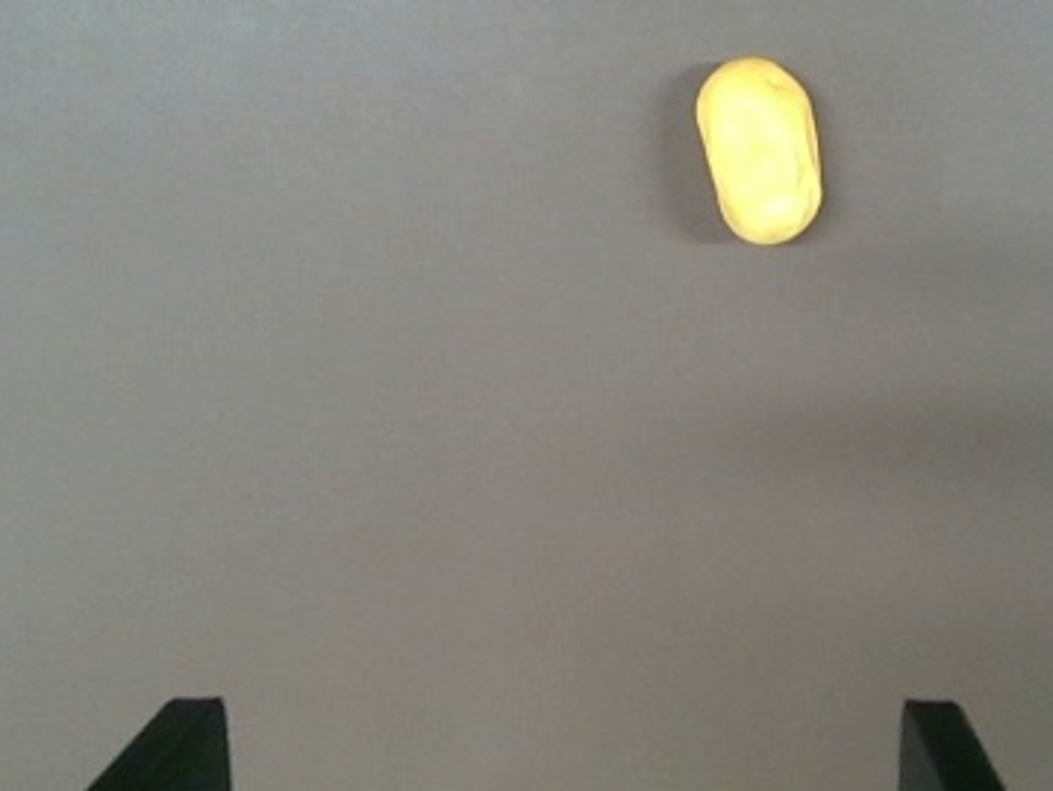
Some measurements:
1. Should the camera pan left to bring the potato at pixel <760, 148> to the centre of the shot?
no
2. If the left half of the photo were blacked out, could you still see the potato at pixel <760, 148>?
yes
